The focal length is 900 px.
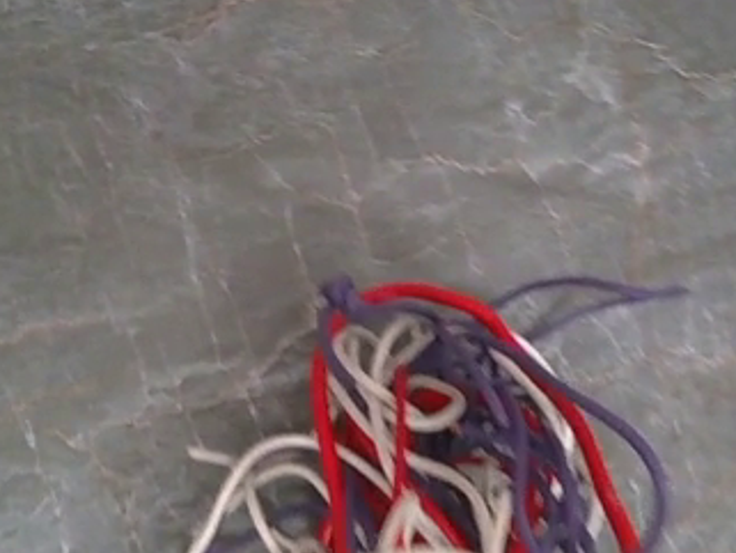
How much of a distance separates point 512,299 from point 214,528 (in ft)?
0.267

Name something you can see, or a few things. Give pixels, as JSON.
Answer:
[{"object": "cables", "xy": [429, 512]}]

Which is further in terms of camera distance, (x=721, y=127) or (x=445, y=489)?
(x=721, y=127)

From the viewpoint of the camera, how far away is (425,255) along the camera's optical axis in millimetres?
195

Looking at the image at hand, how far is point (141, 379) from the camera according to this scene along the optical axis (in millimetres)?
173

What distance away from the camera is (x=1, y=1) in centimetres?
16.7

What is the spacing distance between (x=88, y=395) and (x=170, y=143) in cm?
5.1

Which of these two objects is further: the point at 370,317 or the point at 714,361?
the point at 714,361

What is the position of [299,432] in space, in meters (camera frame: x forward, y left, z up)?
(0.184, 0.014, -0.032)

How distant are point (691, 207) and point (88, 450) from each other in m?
0.149

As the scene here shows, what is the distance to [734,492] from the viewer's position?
22.2cm

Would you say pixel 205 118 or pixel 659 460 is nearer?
pixel 205 118

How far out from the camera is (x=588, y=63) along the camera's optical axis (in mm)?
210

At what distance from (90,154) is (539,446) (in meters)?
0.104

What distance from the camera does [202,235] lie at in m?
0.179

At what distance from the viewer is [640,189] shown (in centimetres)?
21.5

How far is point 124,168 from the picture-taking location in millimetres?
174

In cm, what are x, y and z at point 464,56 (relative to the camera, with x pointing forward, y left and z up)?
(19.9, -2.1, 4.8)
